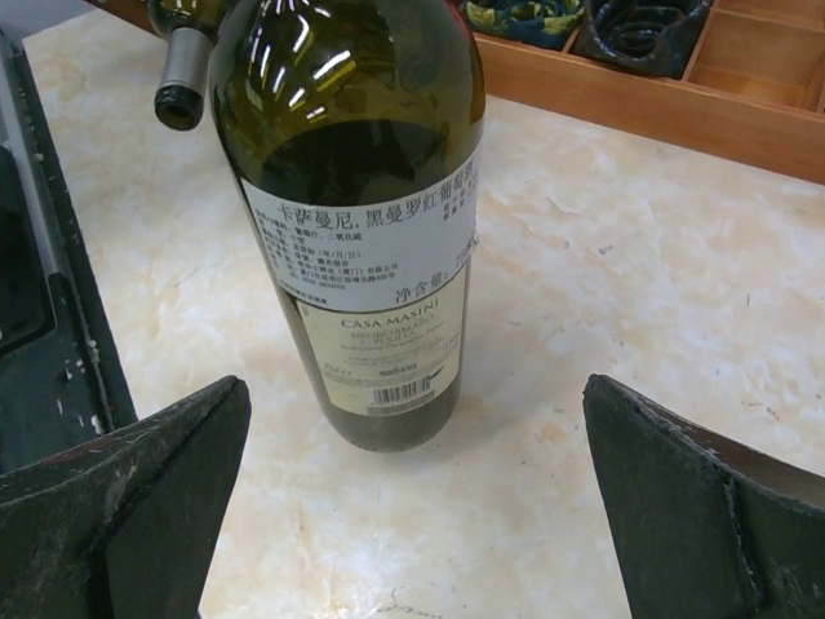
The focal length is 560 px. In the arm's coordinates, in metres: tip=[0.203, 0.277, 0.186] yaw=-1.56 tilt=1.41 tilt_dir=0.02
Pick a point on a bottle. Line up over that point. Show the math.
Bottle: at (349, 75)
Where the gripper would land: (444, 520)
Gap right in the picture ≈ -0.010 m
Gap up in the picture ≈ 0.048 m
Picture right, in the arm's axes = (cos(yaw), sin(yaw)) = (cos(-1.56), sin(-1.56)) = (0.011, -1.000)
Picture up, in the arm's axes = (-sin(yaw), cos(yaw)) = (1.000, 0.011)
Move = gap right × picture right + gap up × picture up = -0.010 × (0.011, -1.000) + 0.048 × (1.000, 0.011) = (0.048, 0.011) m
Goal = tip + move = (0.203, 0.277) + (0.048, 0.011) = (0.251, 0.288) m
Distance to move = √(0.048² + 0.011²) = 0.049 m
Lined up before moving (within 0.02 m)? 0.049 ≥ 0.02, so no
